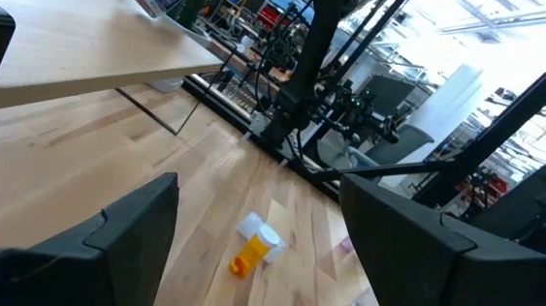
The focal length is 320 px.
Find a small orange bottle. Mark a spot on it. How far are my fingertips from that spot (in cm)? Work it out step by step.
Where the fingertips would meet: pixel (267, 189), depth ≈ 11.0 cm
Small orange bottle: pixel (265, 239), depth ≈ 32.5 cm
Ahead = object depth - fingertip depth = 32.5 - 11.0 = 21.5 cm
Right of the fingertips ≈ 1.8 cm
Down from the fingertips ≈ 9.0 cm
Total distance = √(ahead² + right² + down²) = √(21.5² + 1.8² + 9.0²) = 23.4 cm
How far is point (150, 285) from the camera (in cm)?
8.1
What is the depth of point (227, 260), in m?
0.36
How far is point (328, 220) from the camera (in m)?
0.63
